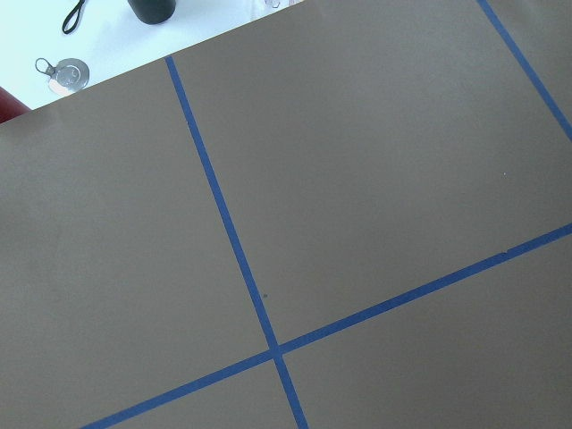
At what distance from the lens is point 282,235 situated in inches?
18.78

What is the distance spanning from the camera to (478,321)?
434 mm

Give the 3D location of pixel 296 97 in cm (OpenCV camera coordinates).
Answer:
(1.3, -14.9, 52.1)

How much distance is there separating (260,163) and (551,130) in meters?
0.342

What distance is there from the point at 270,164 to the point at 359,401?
0.918 ft

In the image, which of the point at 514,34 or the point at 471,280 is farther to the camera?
the point at 514,34

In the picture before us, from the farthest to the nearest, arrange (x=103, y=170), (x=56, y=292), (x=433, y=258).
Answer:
(x=103, y=170), (x=56, y=292), (x=433, y=258)

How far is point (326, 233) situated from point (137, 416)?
0.283 meters

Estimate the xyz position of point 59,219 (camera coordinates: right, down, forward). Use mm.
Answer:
(-278, 4, 508)

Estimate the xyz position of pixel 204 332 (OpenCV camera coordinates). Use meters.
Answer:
(-0.090, 0.129, 0.457)

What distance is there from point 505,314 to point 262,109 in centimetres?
36.2

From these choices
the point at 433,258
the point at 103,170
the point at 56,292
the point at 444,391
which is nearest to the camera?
the point at 444,391

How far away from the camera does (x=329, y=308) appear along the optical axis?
1.480ft

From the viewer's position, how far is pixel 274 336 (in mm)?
449

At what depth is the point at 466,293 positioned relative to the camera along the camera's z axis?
44.2 cm

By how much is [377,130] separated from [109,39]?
0.491 meters

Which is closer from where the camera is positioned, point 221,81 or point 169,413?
point 169,413

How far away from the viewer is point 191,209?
19.51 inches

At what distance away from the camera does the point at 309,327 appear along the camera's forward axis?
1.470ft

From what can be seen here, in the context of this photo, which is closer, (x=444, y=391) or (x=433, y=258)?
(x=444, y=391)

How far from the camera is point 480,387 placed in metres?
0.418

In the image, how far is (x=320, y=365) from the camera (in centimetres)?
43.7

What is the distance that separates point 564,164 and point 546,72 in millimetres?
119
